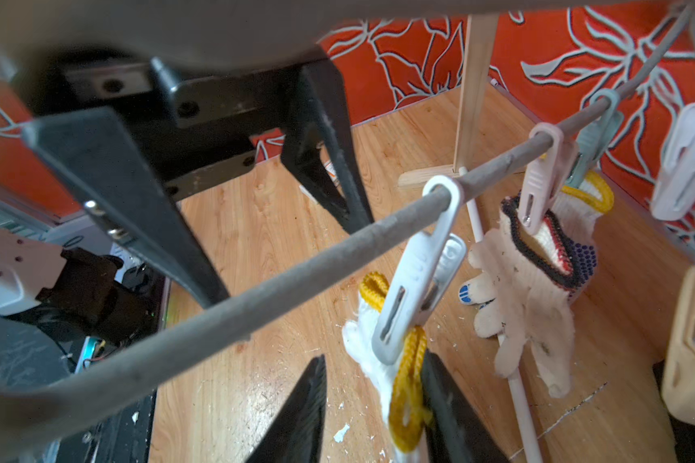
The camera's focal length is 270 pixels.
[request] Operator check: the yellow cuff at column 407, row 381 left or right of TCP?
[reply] Looks like right.
